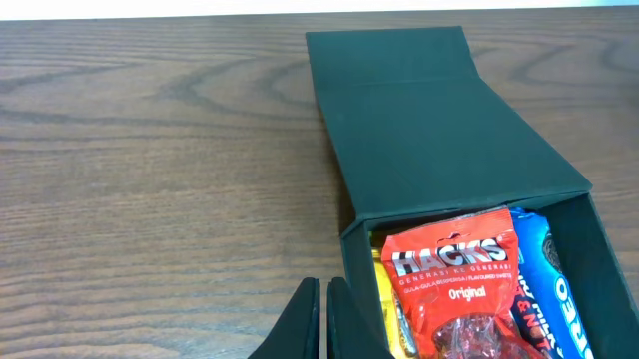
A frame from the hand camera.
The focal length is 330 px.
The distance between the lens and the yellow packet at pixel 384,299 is two hundred thirty-four millimetres.
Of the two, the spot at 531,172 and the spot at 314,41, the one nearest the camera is the spot at 531,172.
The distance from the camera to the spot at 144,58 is three hundred forty-eight millimetres.
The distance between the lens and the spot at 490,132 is three hundred twelve millimetres.
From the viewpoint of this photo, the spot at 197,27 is three hundred sixty-nine millimetres away.
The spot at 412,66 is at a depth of three hundred eighty-four millimetres.
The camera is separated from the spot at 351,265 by two hundred eighty-one millimetres.
